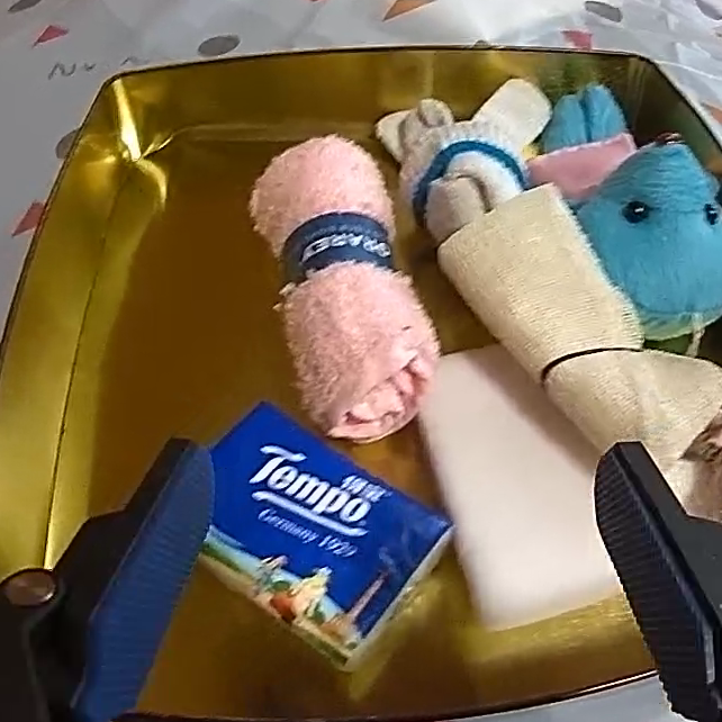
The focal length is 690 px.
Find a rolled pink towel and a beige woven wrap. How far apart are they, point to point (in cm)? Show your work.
Rolled pink towel: pixel (345, 290), depth ≈ 22.2 cm
Beige woven wrap: pixel (547, 299), depth ≈ 21.6 cm
Gap in the image plane ≈ 6.4 cm
Depth gap = 22.2 − 21.6 = 0.6 cm
Straight-line distance = √(gap in the image plane² + depth gap²) = √(6.4² + 0.6²) = 6.4 cm
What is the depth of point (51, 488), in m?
0.21
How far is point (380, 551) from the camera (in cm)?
17.9
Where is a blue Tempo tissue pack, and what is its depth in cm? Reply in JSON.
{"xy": [322, 543], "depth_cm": 17.9}
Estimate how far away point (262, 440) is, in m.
0.20
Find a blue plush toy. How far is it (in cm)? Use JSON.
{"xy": [666, 233], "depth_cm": 23.2}
